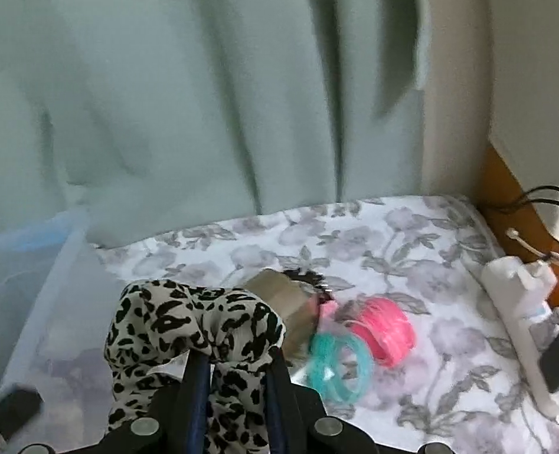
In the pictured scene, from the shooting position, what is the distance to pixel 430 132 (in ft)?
1.481

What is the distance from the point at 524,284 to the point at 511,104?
0.658 ft

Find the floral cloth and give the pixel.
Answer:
[431,412]

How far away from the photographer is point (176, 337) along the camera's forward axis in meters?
0.106

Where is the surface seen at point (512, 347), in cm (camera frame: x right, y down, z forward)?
(24.4, 11.4, 30.1)

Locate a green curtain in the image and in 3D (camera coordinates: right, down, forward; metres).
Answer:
(46, 53), at (-0.258, -0.211, 0.319)

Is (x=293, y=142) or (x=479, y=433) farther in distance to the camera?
(x=293, y=142)

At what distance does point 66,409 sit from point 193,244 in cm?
30.9

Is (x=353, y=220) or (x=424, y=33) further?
(x=353, y=220)

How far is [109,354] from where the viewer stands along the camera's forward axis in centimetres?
11.8

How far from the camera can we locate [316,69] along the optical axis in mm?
362

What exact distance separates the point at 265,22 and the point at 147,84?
15.5 centimetres

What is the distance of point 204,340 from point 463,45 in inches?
16.59

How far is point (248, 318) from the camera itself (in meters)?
0.111

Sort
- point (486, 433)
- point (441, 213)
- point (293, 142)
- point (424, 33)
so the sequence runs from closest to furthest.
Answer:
point (486, 433)
point (424, 33)
point (293, 142)
point (441, 213)

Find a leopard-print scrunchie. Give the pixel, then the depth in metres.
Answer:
[189,318], 0.109 metres

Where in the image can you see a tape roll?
(284, 312)

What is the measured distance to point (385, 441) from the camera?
0.262m

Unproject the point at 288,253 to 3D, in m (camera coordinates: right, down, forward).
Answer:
(0.012, 0.035, 0.469)

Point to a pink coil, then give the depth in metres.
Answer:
(385,322), 0.298 metres

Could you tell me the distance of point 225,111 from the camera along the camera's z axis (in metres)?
0.440

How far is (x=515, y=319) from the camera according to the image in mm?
299
